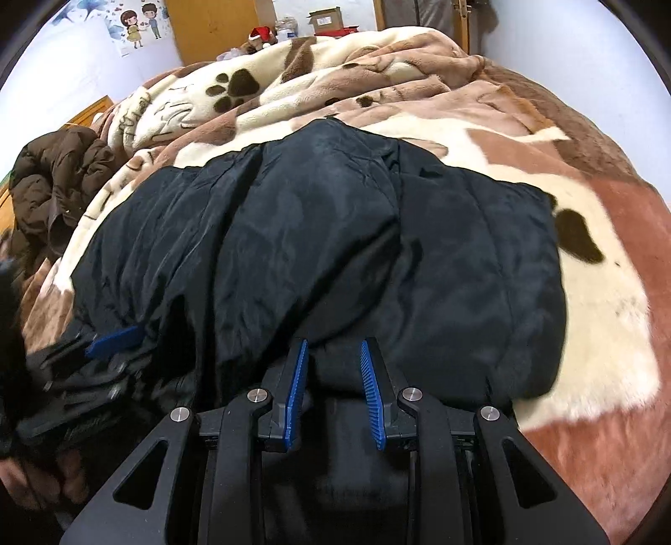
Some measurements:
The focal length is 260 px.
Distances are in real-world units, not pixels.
> Judging from the image, how far is the spot at pixel (430, 459) from the spot at pixel (357, 177)?
Roughly 140 mm.
> Judging from the image, how far is the spot at pixel (523, 328) from the spot at pixel (380, 68)?
Roughly 546 mm.
> Judging from the image, how far is the spot at pixel (219, 87) from the spot at pixel (229, 229)?
Roughly 565 mm.
> How far is the spot at pixel (219, 87) from me, looking through this camera?
Looks like 442 mm.
> Between the spot at pixel (430, 459) and the spot at pixel (523, 328), which is further from where the shot was taken?
The spot at pixel (523, 328) is further.
> Depth to the spot at pixel (380, 68), please.
About 392 mm from the camera.
> If I'm looking through this camera, how far away is the spot at pixel (229, 229)?
Its depth is about 145 mm.
